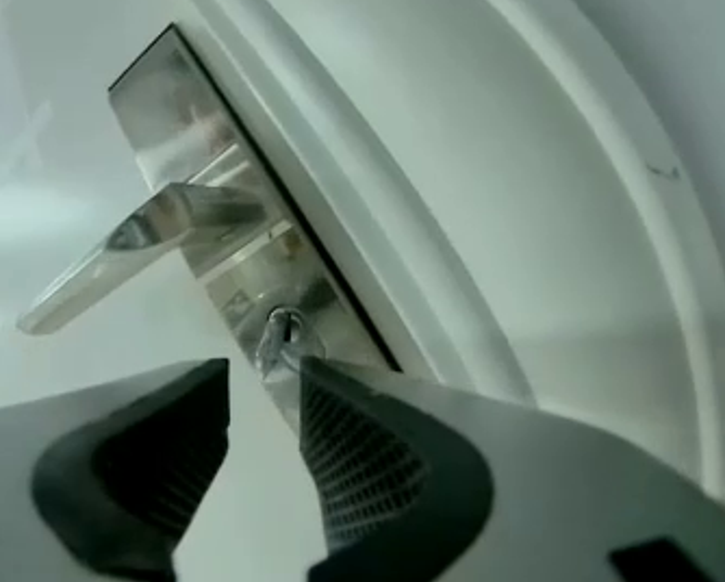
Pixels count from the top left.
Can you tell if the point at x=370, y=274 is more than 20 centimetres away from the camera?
no
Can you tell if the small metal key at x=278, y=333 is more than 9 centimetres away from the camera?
yes
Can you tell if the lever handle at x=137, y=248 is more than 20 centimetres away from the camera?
no
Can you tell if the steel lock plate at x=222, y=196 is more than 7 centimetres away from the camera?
yes
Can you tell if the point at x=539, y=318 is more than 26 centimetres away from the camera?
no
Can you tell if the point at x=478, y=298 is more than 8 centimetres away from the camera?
yes
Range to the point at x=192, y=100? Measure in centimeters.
About 15.0 centimetres from the camera.
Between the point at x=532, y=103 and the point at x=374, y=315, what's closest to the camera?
It's the point at x=532, y=103.
